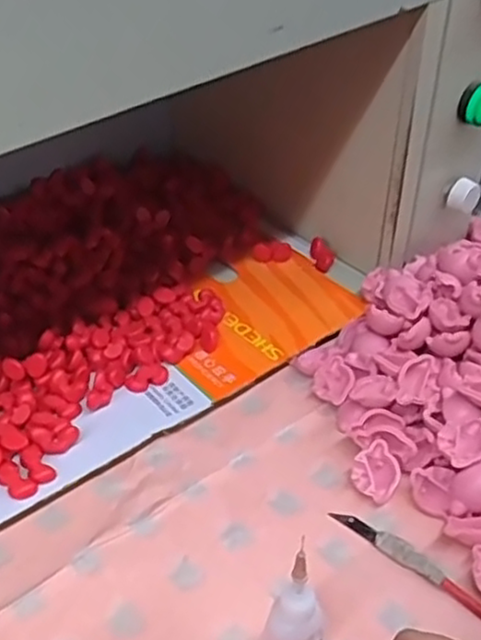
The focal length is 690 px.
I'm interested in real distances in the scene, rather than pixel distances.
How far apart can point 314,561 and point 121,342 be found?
208mm

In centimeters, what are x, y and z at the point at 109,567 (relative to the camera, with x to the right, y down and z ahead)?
(-7.4, 14.1, 37.7)

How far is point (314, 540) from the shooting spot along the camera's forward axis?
40.1 centimetres

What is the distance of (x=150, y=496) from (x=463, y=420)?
7.75 inches

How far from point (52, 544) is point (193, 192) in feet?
1.205

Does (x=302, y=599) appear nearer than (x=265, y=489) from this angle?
Yes

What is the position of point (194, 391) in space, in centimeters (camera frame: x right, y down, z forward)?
(-3.2, 5.0, 47.4)

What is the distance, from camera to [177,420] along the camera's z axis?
0.456 m

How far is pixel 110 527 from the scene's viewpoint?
0.402m

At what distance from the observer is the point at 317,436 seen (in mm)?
464

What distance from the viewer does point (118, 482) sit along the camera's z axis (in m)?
0.431

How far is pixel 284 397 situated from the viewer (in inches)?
19.17

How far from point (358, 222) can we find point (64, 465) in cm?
31.0

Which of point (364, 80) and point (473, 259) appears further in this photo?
point (473, 259)

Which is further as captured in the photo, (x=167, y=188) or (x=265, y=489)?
(x=167, y=188)

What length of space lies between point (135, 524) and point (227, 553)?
0.188 ft

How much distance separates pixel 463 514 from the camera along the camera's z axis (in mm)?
403

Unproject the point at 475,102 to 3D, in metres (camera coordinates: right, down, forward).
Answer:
(0.158, -0.146, 0.503)

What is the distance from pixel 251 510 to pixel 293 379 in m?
0.115

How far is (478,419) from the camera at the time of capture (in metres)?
0.423

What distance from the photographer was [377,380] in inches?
18.25

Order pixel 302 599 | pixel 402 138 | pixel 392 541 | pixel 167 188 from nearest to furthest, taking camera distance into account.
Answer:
pixel 302 599 → pixel 392 541 → pixel 402 138 → pixel 167 188

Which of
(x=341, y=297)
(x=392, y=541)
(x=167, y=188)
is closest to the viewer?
(x=392, y=541)
